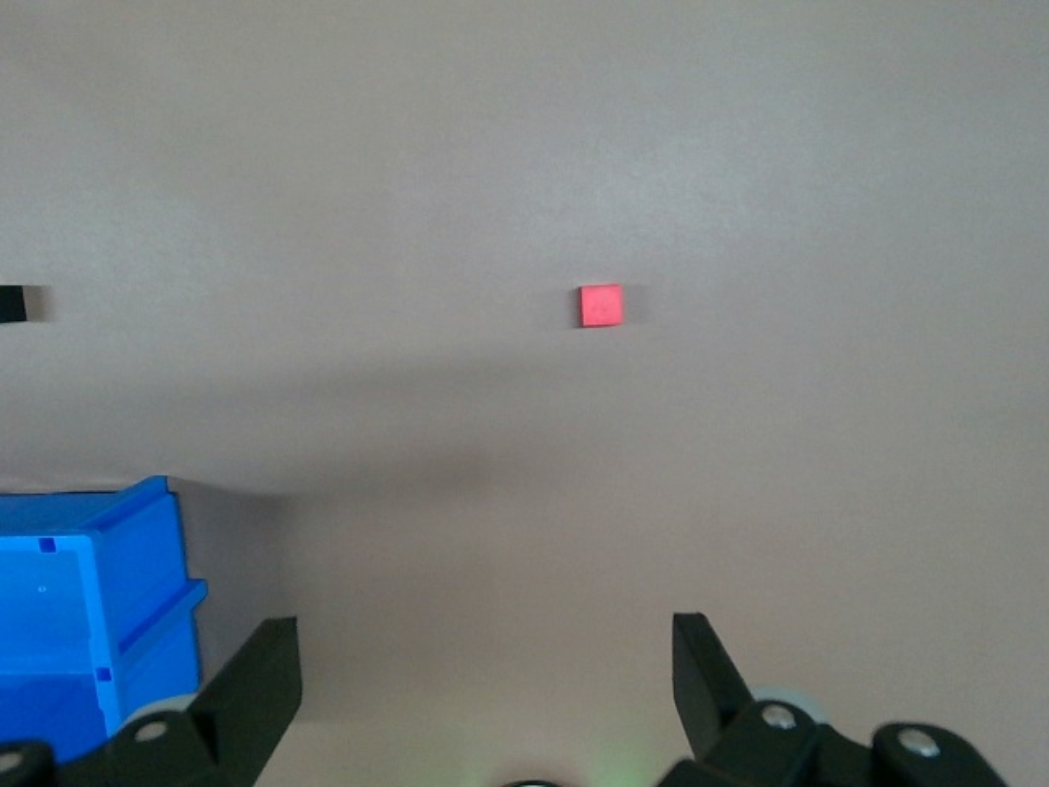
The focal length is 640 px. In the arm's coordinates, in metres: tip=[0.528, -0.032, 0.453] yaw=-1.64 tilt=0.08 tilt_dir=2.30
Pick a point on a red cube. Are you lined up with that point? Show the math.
Red cube: at (602, 305)
Going straight down, the gripper lands at: (540, 375)
Offset right in the image ≈ 0.056 m
Offset up in the image ≈ 0.067 m
Image right, in the arm's axes = (cos(yaw), sin(yaw)) = (cos(-1.64), sin(-1.64)) = (-0.069, -0.998)
Image up, in the arm's axes = (-sin(yaw), cos(yaw)) = (0.998, -0.069)
Move = offset right × image right + offset up × image up = 0.056 × (-0.069, -0.998) + 0.067 × (0.998, -0.069) = (0.063, -0.061) m
Goal = tip + move = (0.528, -0.032) + (0.063, -0.061) = (0.591, -0.093) m
Length of the move = √(0.063² + (-0.061)²) = 0.088 m
Lined up (within 0.02 m)? 0.088 ≥ 0.02, so no
